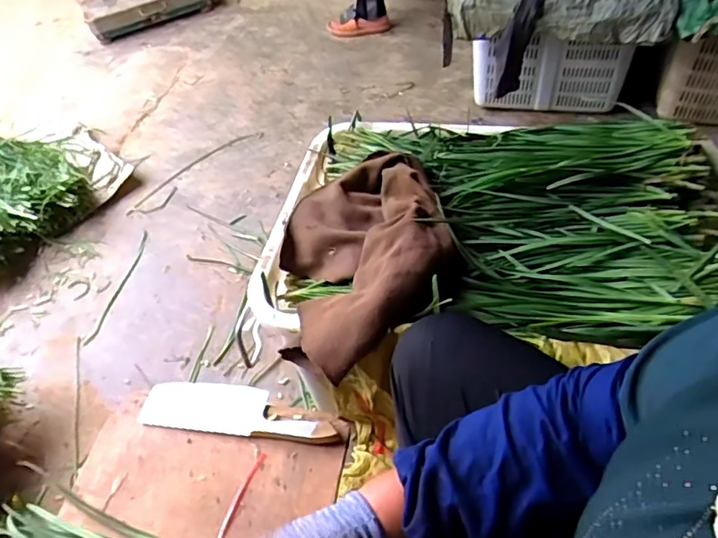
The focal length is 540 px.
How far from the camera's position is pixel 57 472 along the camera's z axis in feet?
3.309

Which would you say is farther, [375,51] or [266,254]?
[375,51]

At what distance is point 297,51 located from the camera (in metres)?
2.026

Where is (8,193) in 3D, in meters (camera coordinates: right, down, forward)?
(-0.917, -0.197, 1.406)

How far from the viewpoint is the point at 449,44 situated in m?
1.722

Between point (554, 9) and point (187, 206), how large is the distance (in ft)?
3.519

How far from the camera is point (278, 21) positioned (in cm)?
220.1

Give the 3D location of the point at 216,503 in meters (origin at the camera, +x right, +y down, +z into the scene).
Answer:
(-0.179, 0.293, 0.673)

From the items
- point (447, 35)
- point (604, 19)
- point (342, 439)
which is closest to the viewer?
point (342, 439)

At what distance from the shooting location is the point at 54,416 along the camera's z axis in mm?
1082

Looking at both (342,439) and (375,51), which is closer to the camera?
(342,439)

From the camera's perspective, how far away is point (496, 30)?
1.395 m

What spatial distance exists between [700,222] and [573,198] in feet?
0.576

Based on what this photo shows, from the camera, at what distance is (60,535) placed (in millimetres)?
660

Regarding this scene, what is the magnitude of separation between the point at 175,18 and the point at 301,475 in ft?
7.266

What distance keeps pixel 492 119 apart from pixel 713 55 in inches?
23.18

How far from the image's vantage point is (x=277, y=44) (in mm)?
2068

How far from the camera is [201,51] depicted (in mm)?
2052

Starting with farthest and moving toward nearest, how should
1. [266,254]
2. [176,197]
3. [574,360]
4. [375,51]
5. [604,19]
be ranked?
[375,51] > [176,197] > [604,19] > [266,254] > [574,360]

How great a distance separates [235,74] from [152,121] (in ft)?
1.139

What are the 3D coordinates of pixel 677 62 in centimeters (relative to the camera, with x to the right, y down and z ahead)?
(81.9, -53.1, 138.3)

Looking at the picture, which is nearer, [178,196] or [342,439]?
[342,439]

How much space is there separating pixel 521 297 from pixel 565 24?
94.6 cm
